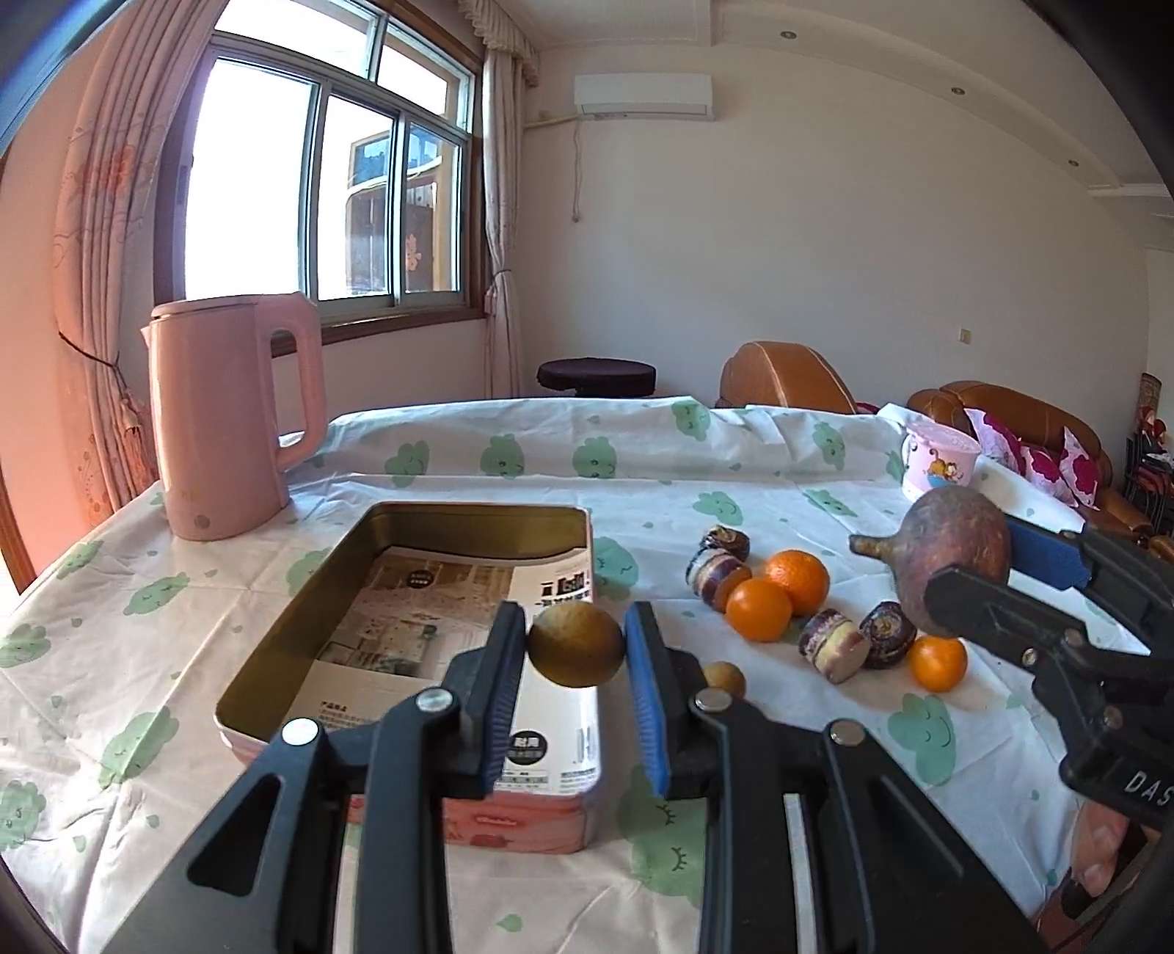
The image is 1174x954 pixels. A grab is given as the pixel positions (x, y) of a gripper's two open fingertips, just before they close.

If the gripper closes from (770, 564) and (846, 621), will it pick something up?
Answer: Yes

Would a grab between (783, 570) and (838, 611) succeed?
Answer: Yes

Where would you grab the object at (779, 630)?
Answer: [[759, 566], [836, 626]]

